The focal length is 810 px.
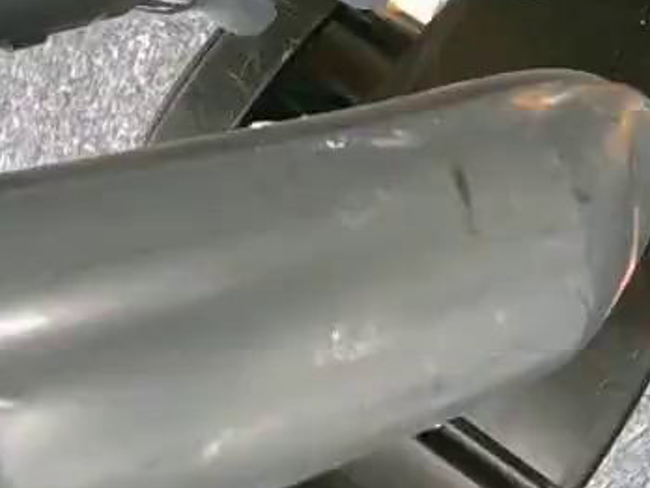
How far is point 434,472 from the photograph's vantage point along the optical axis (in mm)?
205

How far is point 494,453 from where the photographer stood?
20.7 cm

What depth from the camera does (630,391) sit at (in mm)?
208

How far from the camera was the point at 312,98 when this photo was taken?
0.763ft

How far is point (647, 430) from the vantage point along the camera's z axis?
1.077 meters

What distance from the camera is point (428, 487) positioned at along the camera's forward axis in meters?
0.204

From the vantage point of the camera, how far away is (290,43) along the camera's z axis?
0.225 m

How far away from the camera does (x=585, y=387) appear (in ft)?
0.680
